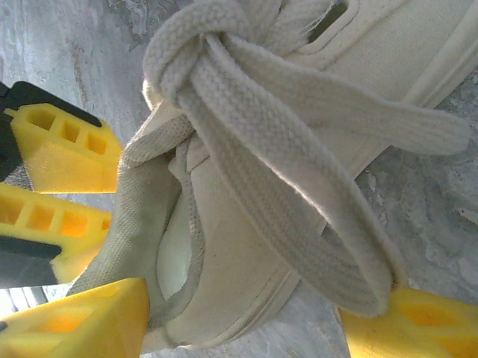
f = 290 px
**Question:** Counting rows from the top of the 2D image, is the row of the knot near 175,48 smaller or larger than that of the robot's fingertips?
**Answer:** Smaller

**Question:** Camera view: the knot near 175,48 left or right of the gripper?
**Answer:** Left

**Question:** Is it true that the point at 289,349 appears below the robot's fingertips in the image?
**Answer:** Yes

